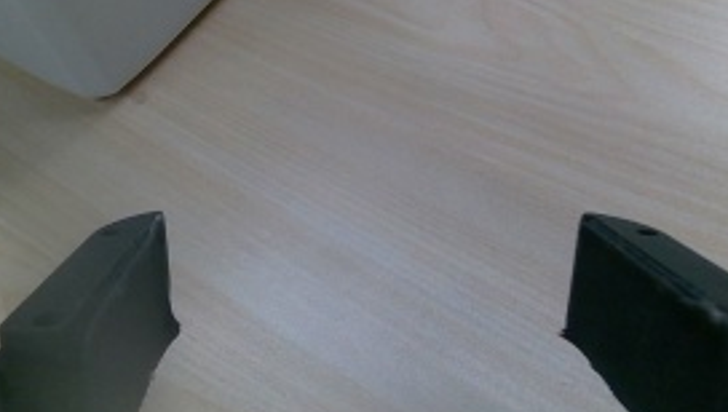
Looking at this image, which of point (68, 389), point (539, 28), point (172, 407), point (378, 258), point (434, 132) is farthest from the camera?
point (539, 28)

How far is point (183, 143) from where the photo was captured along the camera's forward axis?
19.7 centimetres

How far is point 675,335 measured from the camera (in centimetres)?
7.8

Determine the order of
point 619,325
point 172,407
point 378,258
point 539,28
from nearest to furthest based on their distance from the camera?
1. point 619,325
2. point 172,407
3. point 378,258
4. point 539,28

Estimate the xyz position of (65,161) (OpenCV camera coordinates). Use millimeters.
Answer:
(-104, -15, 195)

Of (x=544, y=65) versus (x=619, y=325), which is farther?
(x=544, y=65)

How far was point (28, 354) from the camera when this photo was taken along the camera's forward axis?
6.3 cm

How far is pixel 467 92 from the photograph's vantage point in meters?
0.203

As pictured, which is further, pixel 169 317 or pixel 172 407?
pixel 172 407

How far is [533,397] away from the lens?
0.153m

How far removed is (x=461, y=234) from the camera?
177 millimetres

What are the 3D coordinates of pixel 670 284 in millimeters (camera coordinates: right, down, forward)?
(40, 10, 80)

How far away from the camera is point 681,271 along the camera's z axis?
0.082m

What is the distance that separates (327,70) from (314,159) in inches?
1.49

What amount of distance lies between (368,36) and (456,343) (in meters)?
0.118

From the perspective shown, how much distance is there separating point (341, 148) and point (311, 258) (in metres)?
0.040

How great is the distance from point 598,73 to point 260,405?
0.154m

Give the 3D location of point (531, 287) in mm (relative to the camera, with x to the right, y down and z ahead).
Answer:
(47, 23, 168)

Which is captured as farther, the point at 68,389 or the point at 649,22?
the point at 649,22

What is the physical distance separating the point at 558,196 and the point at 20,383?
0.156 meters

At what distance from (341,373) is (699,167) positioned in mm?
126

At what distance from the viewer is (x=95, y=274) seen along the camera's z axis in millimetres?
75

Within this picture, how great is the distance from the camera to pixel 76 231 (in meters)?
0.181
